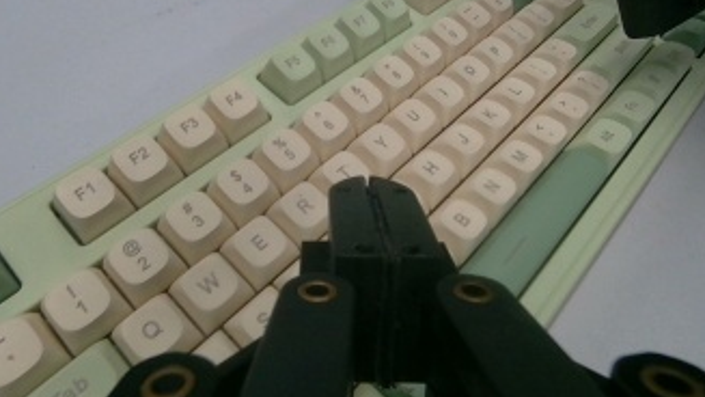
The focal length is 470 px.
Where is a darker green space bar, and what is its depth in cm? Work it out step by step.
Pixel: (509, 259)
Opposite edges: (518, 203), (562, 238)
Apparent size = √((562 − 518)² + (238 − 203)²) = 56 px
True size ≈ 1.7 cm
Depth = focal length × true size / apparent size = 470 × 1.7 / 56 = 14.3 cm
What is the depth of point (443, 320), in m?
0.065
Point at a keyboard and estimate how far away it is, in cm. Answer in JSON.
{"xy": [471, 87], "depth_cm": 18.5}
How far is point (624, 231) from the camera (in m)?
0.184
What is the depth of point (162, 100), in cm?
21.0
